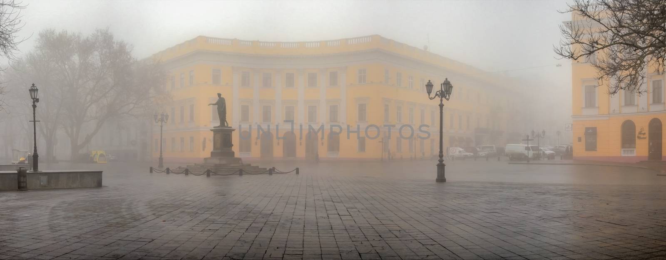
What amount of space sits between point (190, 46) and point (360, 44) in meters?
18.3

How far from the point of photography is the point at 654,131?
131ft

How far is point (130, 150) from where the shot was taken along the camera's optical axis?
6956 cm

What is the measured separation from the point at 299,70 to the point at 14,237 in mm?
51480

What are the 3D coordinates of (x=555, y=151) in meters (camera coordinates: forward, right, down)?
(69.94, 30.18, 2.87)

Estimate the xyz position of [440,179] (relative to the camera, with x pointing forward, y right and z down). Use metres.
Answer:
(19.06, 3.97, 1.81)

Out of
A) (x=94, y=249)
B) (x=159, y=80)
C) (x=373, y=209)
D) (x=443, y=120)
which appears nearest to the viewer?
(x=94, y=249)

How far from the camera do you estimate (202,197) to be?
13109mm

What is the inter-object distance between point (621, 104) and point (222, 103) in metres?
32.8

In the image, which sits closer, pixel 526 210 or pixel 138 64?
pixel 526 210

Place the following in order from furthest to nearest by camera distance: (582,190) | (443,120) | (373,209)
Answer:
(443,120)
(582,190)
(373,209)

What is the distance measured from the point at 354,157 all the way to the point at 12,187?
40666 mm

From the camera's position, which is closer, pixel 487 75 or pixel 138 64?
pixel 138 64

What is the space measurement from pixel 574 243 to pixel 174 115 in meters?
57.2

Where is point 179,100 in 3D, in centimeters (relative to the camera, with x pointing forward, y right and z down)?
(5831, -1732, -329)

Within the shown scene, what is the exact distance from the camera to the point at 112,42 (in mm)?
47375

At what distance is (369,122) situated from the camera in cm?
5475

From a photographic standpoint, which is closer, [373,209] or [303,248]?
[303,248]

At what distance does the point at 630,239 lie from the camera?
693 cm

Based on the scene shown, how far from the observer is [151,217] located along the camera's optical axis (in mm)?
9125

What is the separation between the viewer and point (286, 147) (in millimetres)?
57281

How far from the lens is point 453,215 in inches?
374

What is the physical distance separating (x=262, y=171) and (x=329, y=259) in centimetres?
2211
